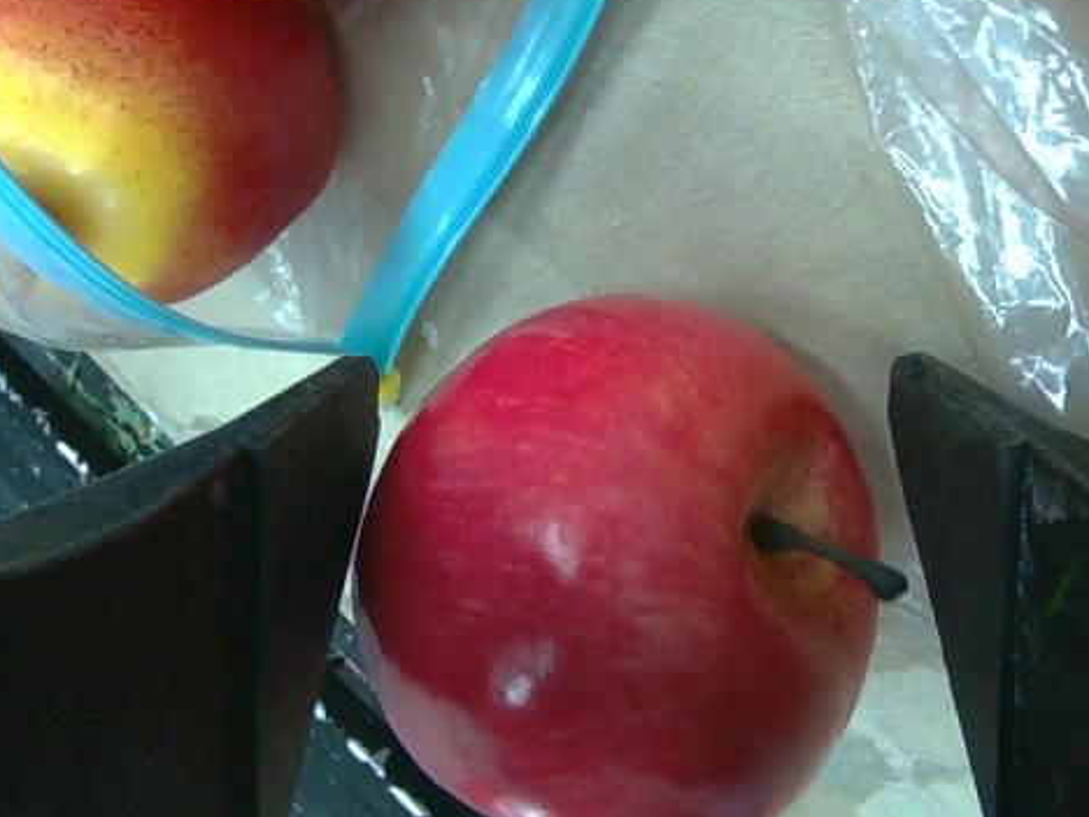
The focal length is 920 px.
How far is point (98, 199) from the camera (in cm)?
13.7
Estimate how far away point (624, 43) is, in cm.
15.9
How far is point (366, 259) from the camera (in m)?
0.202
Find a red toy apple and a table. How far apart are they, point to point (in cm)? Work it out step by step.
Red toy apple: at (613, 638), depth ≈ 10.3 cm
Table: at (741, 150), depth ≈ 15.6 cm
Gap across the image ≈ 6.6 cm
Depth gap = 15.6 − 10.3 = 5.3 cm
Straight-line distance = √(gap across the image² + depth gap²) = √(6.6² + 5.3²) = 8.5 cm
